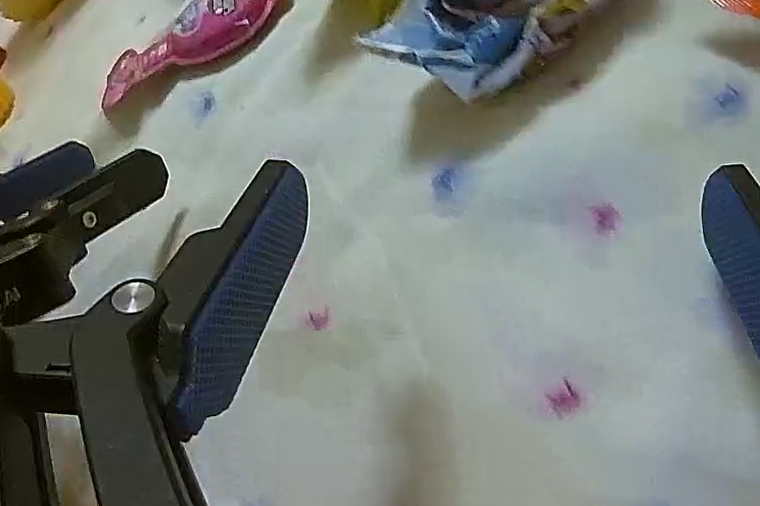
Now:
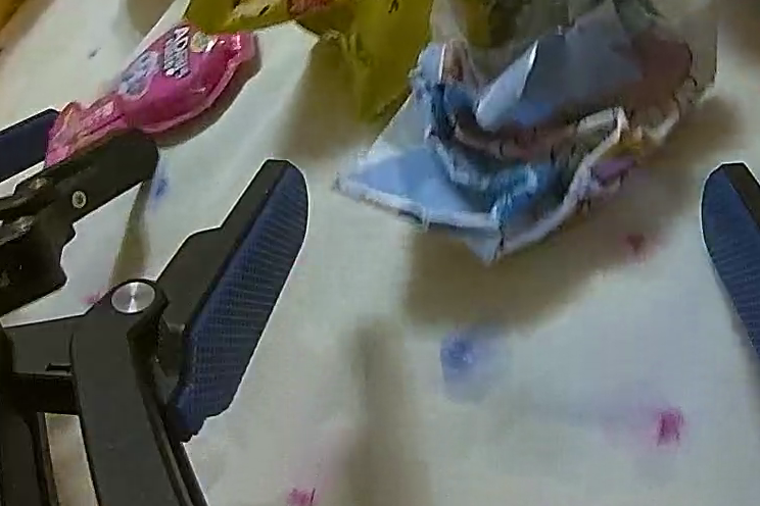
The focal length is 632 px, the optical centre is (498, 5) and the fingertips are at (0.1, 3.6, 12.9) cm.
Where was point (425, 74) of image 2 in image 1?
out of view
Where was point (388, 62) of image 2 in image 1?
out of view
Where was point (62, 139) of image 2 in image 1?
[120, 77]
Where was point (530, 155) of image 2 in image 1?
[495, 12]
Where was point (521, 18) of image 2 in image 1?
out of view
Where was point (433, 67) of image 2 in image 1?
out of view
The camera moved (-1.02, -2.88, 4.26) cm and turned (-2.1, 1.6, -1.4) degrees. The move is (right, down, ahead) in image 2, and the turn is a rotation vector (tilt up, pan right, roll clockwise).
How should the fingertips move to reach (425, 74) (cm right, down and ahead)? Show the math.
Same point in image 1: out of view, so can't triangulate
Estimated depth ≈ 11.5 cm
Right of the camera = (x - centre x) × depth / focal length = (425 - 498) × 11.5 / 632 = -1.3 cm
Down from the camera = (y - centre y) × depth / focal length = (74 - 5) × 11.5 / 632 = 1.3 cm
From the fingertips = (right, down, depth) - fingertips = (-1.3, 1.3, 11.5) - (0.1, 3.6, 12.9) = (-1.4, -2.3, -1.4) cm
Between the fingers? no
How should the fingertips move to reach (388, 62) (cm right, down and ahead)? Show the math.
Same point in image 1: out of view, so can't triangulate
Estimated depth ≈ 14.4 cm
Right of the camera = (x - centre x) × depth / focal length = (388 - 498) × 14.4 / 632 = -2.5 cm
Down from the camera = (y - centre y) × depth / focal length = (62 - 5) × 14.4 / 632 = 1.3 cm
From the fingertips = (right, down, depth) - fingertips = (-2.5, 1.3, 14.4) - (0.1, 3.6, 12.9) = (-2.6, -2.3, 1.5) cm
Between the fingers? no
